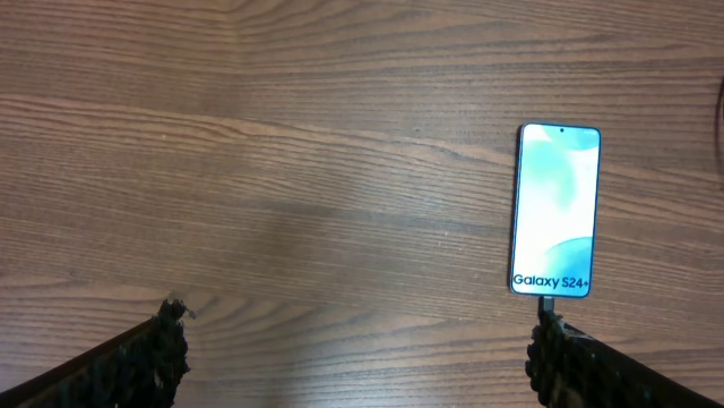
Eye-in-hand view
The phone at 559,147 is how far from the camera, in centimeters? 33.7 centimeters
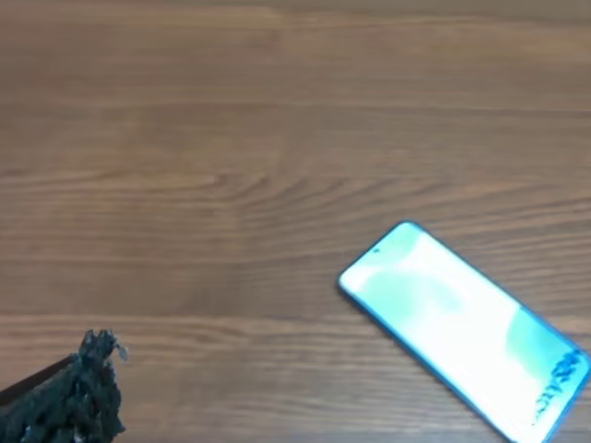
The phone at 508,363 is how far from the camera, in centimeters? 31.6 centimeters
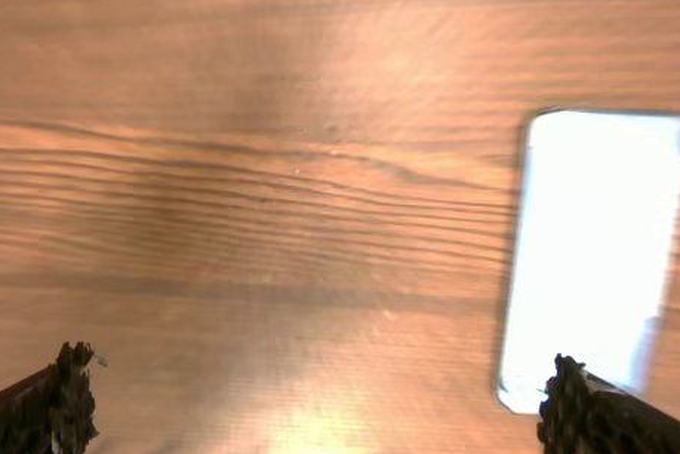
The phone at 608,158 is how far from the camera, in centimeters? 23.9 centimeters
